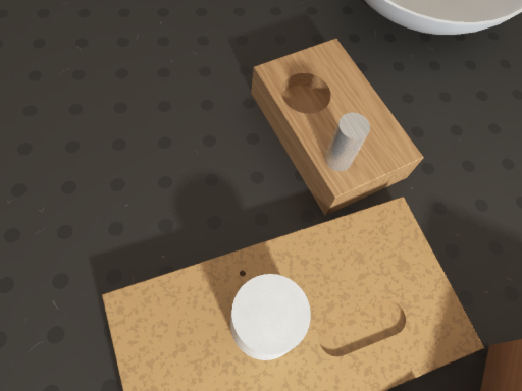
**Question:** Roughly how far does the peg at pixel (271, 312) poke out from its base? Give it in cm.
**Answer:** 4 centimeters

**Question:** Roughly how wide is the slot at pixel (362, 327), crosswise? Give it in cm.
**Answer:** 2 centimeters

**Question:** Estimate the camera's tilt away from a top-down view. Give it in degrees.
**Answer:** 25 deg

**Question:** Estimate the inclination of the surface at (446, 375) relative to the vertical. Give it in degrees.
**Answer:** 90 deg

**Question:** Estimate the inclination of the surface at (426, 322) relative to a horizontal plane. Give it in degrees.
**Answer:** 0 deg

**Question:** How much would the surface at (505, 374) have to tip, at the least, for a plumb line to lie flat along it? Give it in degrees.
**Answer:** 0 deg

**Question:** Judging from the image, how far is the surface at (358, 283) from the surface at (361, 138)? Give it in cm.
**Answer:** 9 centimeters

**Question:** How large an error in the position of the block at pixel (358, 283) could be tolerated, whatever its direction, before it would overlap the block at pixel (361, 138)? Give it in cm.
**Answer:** 1 centimeter

